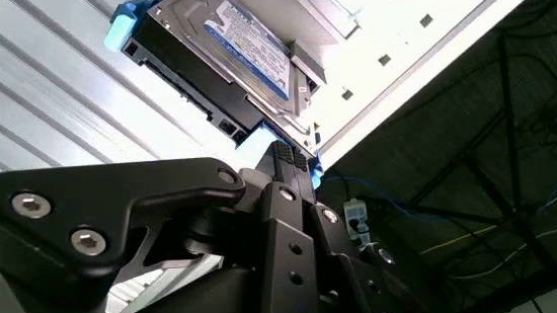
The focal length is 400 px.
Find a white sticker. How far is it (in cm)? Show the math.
Position in the image: (242, 35)
Endpoints: (217, 12), (289, 77)
Span in pixels = sqrt((289 - 217)^2 + (77 - 12)^2) = 97 px
True span: about 5.6 cm
Depth = focal length * true span / span in pixels = 400 * 5.6 / 97 = 23.1 cm
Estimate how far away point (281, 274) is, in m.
0.083
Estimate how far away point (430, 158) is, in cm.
125.5
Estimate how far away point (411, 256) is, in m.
1.421
